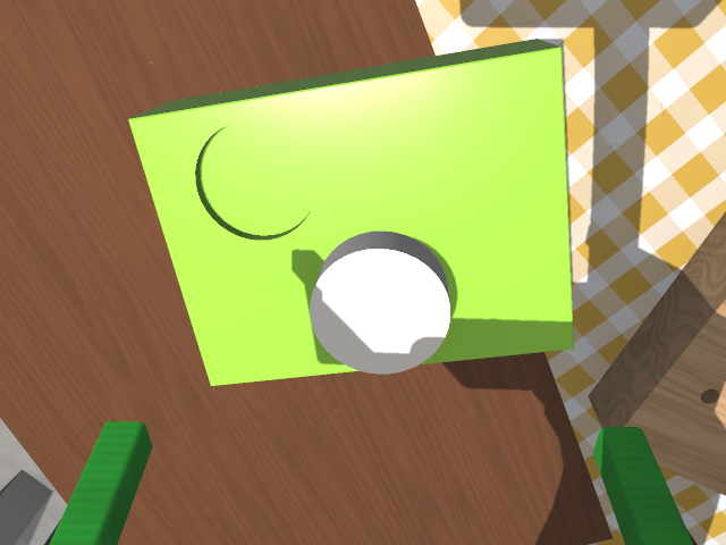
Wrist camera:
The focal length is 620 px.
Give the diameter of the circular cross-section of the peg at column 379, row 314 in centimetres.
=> 4.7
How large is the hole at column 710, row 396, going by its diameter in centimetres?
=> 0.7
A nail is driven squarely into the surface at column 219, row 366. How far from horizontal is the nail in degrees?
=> 90
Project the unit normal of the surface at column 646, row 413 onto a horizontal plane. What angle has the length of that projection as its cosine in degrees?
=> 89
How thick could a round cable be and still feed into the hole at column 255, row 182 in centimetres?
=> 4.1
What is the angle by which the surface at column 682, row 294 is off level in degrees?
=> 90
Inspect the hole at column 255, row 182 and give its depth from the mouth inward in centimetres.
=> 0.5
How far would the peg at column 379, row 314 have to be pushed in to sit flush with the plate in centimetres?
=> 1.7
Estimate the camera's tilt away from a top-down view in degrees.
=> 24
